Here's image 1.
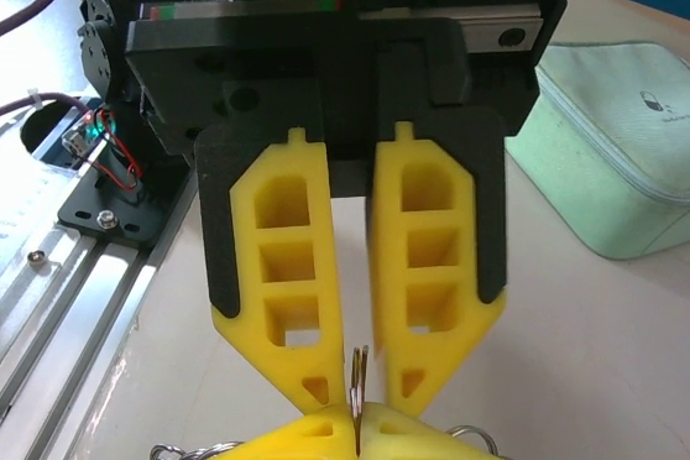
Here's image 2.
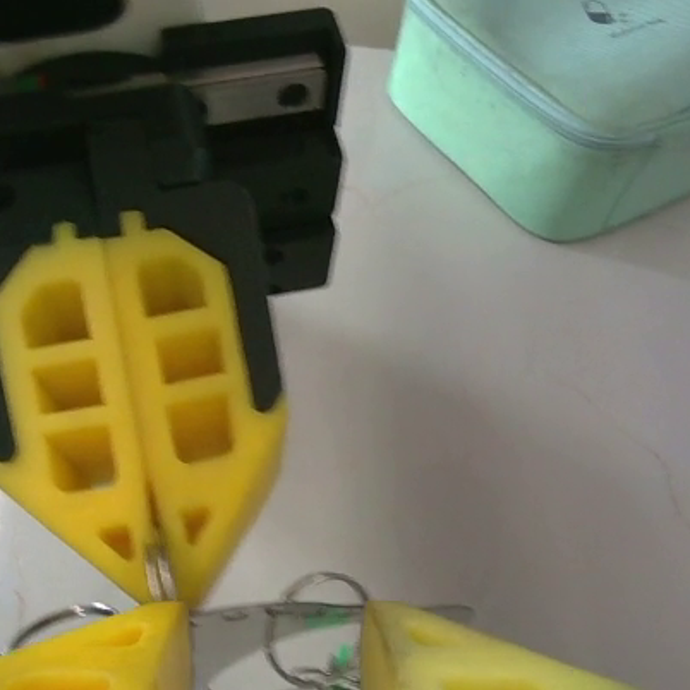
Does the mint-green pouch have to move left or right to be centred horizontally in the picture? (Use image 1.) left
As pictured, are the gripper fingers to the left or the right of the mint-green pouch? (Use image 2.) left
